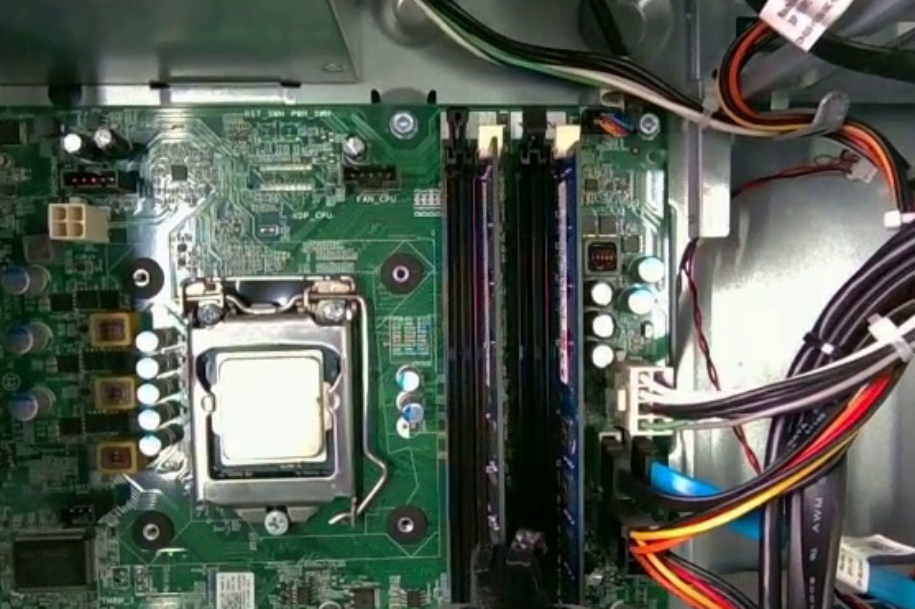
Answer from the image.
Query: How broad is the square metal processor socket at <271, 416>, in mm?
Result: 31 mm wide.
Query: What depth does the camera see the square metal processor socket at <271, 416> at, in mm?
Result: 187 mm.
